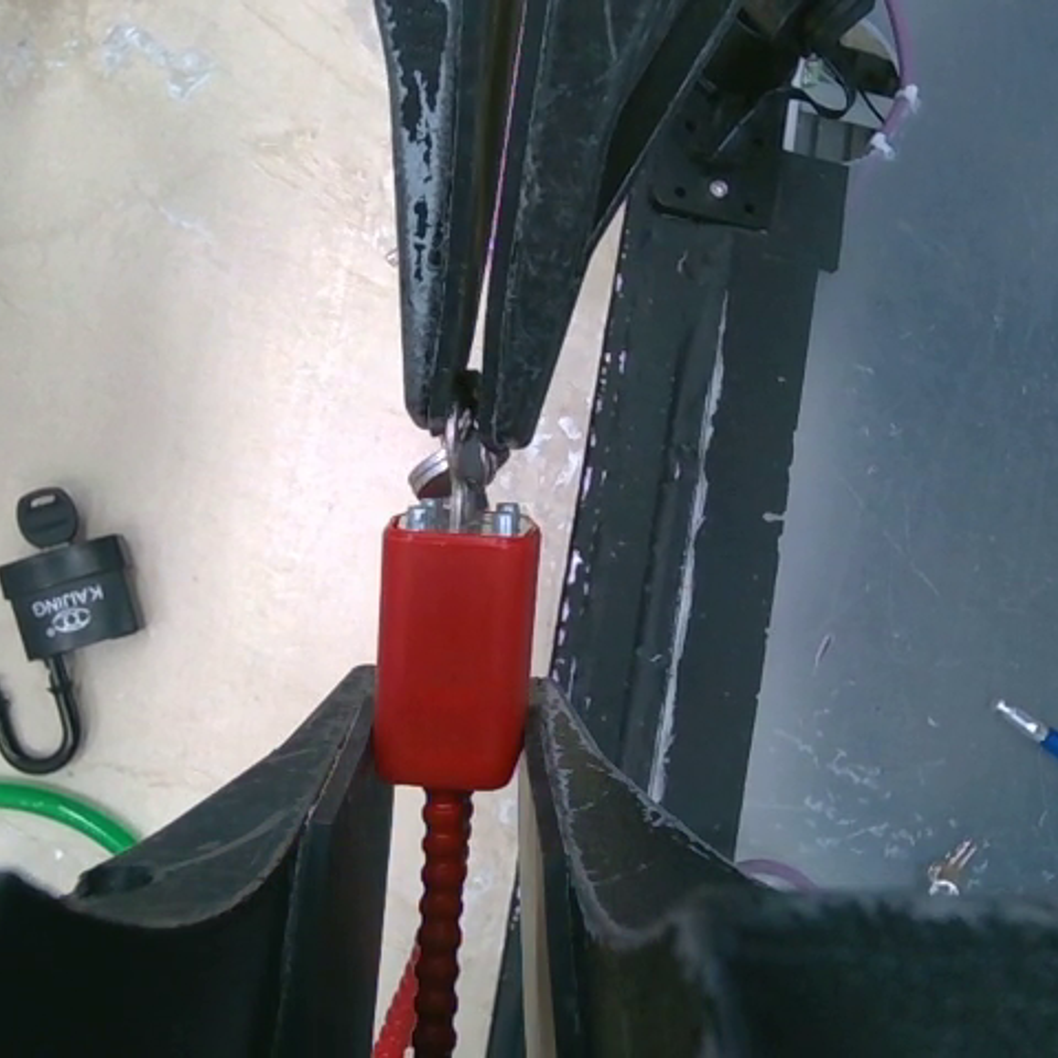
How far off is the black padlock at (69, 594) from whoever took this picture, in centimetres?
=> 43.8 centimetres
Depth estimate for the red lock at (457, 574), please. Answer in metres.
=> 0.109 metres
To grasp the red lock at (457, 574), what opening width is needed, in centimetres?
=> 1.8 centimetres
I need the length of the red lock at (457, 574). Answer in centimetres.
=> 3.0 centimetres
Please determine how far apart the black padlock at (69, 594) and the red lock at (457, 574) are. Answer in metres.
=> 0.385 metres
